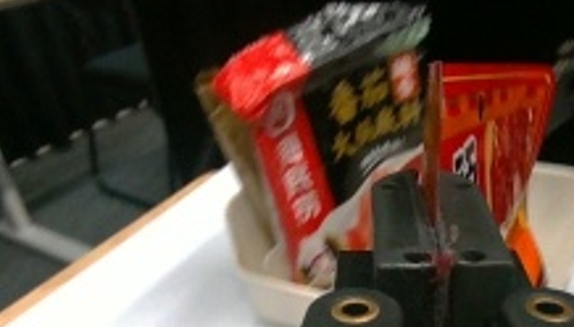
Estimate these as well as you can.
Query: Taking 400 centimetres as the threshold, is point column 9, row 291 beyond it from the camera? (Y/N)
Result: N
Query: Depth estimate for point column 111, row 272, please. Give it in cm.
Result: 51.9 centimetres
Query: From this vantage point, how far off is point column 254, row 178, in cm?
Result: 39.8 centimetres
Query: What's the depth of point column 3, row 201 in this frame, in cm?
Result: 180.2 centimetres
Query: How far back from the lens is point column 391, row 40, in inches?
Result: 14.1 inches
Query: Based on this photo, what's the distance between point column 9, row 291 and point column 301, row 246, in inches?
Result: 59.1 inches
